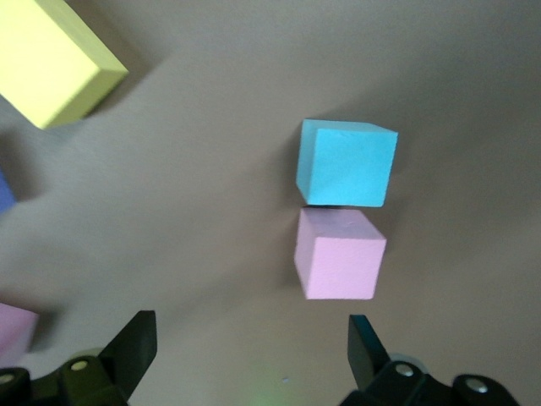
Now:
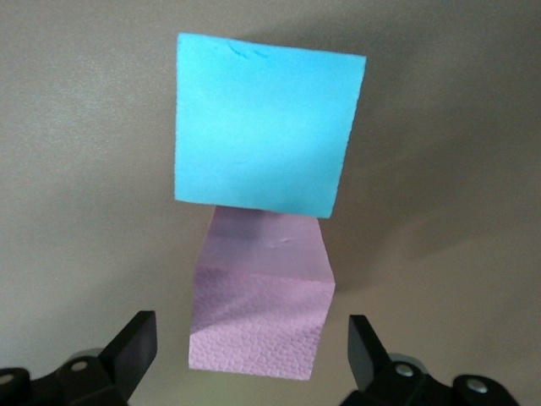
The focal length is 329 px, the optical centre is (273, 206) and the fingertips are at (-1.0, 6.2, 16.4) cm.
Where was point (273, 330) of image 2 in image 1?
[353, 268]
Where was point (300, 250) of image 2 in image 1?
[361, 227]
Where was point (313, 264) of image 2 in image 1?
[371, 232]
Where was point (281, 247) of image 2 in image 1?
[351, 226]
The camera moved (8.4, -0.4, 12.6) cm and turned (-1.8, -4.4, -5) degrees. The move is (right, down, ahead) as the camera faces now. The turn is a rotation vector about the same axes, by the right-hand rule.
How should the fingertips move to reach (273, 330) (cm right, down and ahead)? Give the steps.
Match in image 1: (353, 268)
Lens distortion: small
Corrected for the turn = (353, 268) rotated by (1.8, 4.4, 5) degrees = (374, 267)
Parallax in x = 374 - 273 = 101 px
Pixels from centre = 374 - 273 = 101 px
Depth = (focal length * move right - pixels from centre * move ahead) / parallax = (329 * 8.4 - 101 * 12.6) / 101 = (2763.6 - 1272.6) / 101 = 1491 / 101 = 14.8 cm
Right of the camera = (x - centre x) * depth / focal length = (273 - 273) * 14.8 / 329 = 0.0 cm
Down from the camera = (y - centre y) * depth / focal length = (330 - 206) * 14.8 / 329 = 5.6 cm
From the fingertips = (right, down, depth) - fingertips = (0.0, 5.6, 14.8) - (-1.0, 6.2, 16.4) = (1.0, -0.6, -1.6) cm
Between the fingers? yes
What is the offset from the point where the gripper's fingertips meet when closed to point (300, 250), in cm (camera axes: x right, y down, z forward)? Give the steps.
Match in image 1: (361, 227)
Lens distortion: small
Corrected for the turn = (361, 227) rotated by (1.8, 4.4, 5) degrees = (387, 226)
Parallax in x = 387 - 300 = 87 px
Pixels from centre = 387 - 273 = 114 px
Depth = (focal length * move right - pixels from centre * move ahead) / parallax = (329 * 8.4 - 114 * 12.6) / 87 = (2763.6 - 1436.4) / 87 = 1327.2 / 87 = 15.3 cm
Right of the camera = (x - centre x) * depth / focal length = (300 - 273) * 15.3 / 329 = 1.3 cm
Down from the camera = (y - centre y) * depth / focal length = (250 - 206) * 15.3 / 329 = 2.0 cm
From the fingertips = (right, down, depth) - fingertips = (1.3, 2.0, 15.3) - (-1.0, 6.2, 16.4) = (2.3, -4.2, -1.1) cm
Between the fingers? no
